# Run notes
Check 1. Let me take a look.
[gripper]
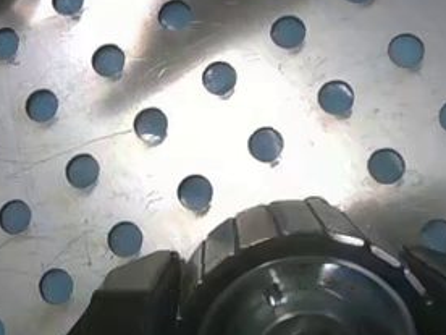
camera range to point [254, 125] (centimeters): 11
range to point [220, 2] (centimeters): 12
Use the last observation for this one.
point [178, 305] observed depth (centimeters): 10
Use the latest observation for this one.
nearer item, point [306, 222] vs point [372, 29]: point [306, 222]
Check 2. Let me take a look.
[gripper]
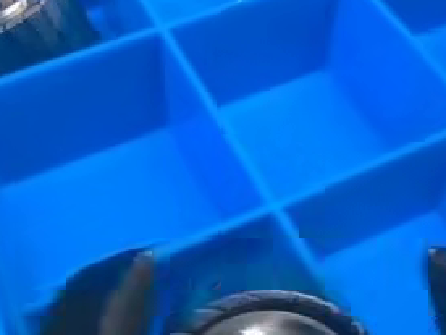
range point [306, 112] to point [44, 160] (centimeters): 7
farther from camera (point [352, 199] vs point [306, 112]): point [306, 112]
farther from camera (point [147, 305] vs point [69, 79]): point [69, 79]
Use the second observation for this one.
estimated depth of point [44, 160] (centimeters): 17
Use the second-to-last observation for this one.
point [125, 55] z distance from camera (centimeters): 12
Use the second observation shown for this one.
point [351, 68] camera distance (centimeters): 18
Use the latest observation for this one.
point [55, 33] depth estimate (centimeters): 18
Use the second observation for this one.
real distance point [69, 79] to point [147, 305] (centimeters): 8
